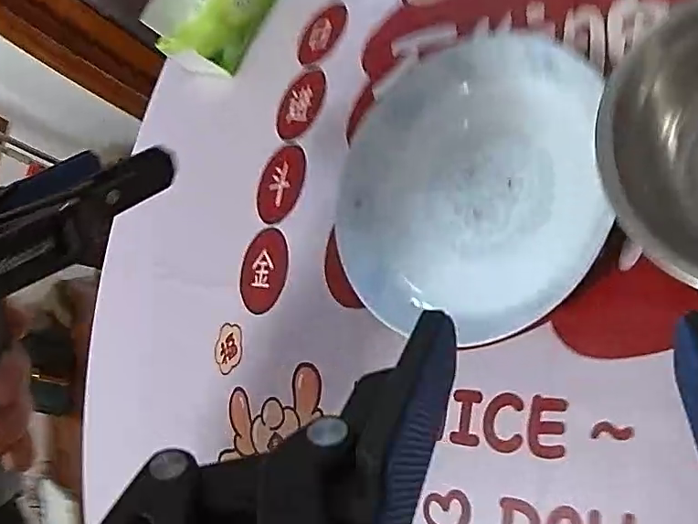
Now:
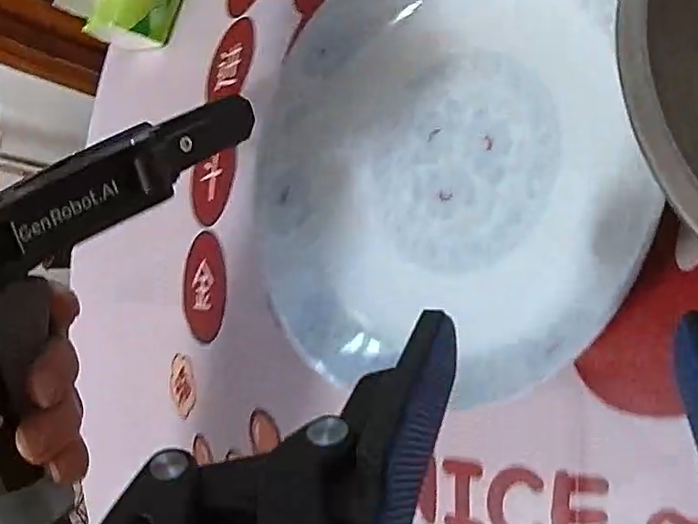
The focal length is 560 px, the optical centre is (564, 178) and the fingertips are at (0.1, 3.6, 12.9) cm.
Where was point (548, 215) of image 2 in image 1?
[543, 228]
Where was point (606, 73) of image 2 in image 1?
[588, 148]
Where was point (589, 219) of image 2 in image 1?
[569, 232]
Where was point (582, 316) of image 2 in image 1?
[557, 289]
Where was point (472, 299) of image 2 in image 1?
[487, 278]
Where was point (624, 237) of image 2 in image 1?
[589, 242]
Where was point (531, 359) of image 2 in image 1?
[525, 310]
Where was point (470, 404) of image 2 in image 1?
[477, 345]
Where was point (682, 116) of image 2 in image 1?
[629, 178]
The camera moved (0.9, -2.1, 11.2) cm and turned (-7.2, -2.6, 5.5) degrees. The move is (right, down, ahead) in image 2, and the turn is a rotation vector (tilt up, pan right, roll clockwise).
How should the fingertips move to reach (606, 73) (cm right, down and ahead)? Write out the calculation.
In image 1: (588, 148)
Lens distortion: small
Without the rotation = (588, 148) rotated by (7.2, 2.6, -5.5) degrees = (608, 73)
Shift in x = 608 − 606 = 2 px, too small to triangulate
Estimated depth ≈ 17.6 cm
Right of the camera = (x − centre x) × depth / focal length = (606 − 564) × 17.6 / 560 = 1.3 cm
Down from the camera = (y − centre y) × depth / focal length = (73 − 178) × 17.6 / 560 = -3.3 cm
Offset = (right, down, depth) − fingertips = (1.3, -3.3, 17.6) − (0.1, 3.6, 12.9) = (1.2, -6.9, 4.7) cm
Between the fingers? no
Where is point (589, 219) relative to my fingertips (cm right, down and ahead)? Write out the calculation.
In image 1: (569, 232)
Lens distortion: small
Without the rotation = (569, 232) rotated by (7.2, 2.6, -5.5) degrees = (596, 160)
Shift in y = 160 − 219 = -59 px
Pixels from centre = 160 − 178 = -18 px
Depth = (focal length × move down − pixels from centre × move ahead) / shift = (560 × (-2.1) − (-18) × 11.2) / (-59) = (-1176 − (-201.6)) / (-59) = -974.4 / (-59) = 16.5 cm
Right of the camera = (x − centre x) × depth / focal length = (589 − 564) × 16.5 / 560 = 0.7 cm
Down from the camera = (y − centre y) × depth / focal length = (219 − 178) × 16.5 / 560 = 1.2 cm
Offset = (right, down, depth) − fingertips = (0.7, 1.2, 16.5) − (0.1, 3.6, 12.9) = (0.6, -2.4, 3.6) cm
Between the fingers? no
